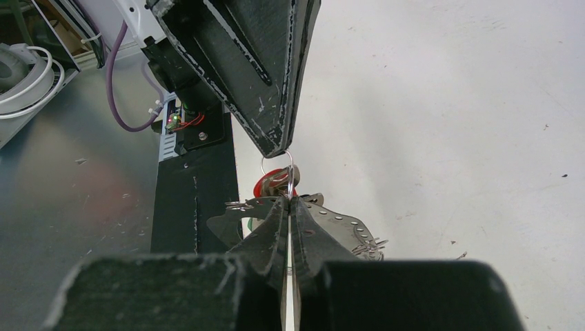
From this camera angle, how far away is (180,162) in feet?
1.531

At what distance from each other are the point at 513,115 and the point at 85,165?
0.667 metres

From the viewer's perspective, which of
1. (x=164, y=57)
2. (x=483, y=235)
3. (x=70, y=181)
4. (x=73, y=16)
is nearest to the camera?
(x=483, y=235)

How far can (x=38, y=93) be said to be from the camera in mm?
602

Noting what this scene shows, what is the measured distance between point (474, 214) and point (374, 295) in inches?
14.26

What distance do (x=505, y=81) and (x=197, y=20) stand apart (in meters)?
0.465

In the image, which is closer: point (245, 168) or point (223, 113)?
point (245, 168)

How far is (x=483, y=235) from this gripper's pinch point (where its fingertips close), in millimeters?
272

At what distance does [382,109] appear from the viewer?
1.458 feet

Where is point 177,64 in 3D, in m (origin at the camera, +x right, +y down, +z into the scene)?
(-0.171, -0.153, 0.438)

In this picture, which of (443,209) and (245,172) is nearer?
(443,209)

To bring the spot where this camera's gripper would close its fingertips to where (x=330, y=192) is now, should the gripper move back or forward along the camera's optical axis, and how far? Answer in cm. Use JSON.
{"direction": "forward", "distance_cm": 23.4}

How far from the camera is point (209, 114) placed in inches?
19.89

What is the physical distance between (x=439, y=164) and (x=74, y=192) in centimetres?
55.3

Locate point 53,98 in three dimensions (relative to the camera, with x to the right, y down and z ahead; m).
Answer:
(-0.525, -0.153, 0.645)

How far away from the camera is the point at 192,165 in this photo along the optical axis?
458mm

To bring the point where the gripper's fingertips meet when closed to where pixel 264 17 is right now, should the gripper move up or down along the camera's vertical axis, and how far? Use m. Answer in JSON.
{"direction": "up", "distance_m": 0.080}

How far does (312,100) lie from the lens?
0.484m

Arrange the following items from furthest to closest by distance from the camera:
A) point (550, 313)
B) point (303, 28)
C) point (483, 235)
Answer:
point (483, 235) → point (550, 313) → point (303, 28)

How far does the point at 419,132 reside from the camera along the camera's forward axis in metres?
0.408

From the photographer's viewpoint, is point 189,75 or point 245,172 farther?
point 189,75

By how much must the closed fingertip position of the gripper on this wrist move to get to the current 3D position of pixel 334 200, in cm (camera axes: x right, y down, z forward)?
(5.3, 2.3, 22.7)

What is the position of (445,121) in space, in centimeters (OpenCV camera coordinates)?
(21.1, -6.5, 41.0)

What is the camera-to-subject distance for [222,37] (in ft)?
0.433

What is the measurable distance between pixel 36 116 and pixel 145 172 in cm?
35.5

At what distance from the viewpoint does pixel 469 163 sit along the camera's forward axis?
0.368 meters

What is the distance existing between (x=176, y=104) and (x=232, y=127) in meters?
0.137
